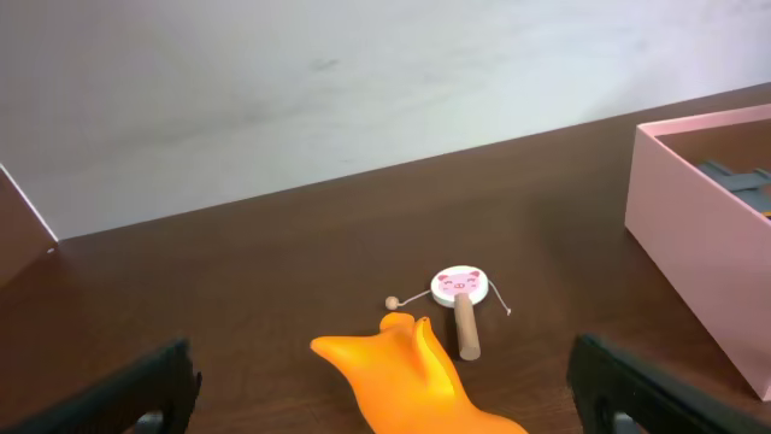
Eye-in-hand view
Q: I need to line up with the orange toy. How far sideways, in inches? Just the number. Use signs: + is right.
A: 0.2
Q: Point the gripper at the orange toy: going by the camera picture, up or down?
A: down
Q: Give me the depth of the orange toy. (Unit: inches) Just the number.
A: 8.8
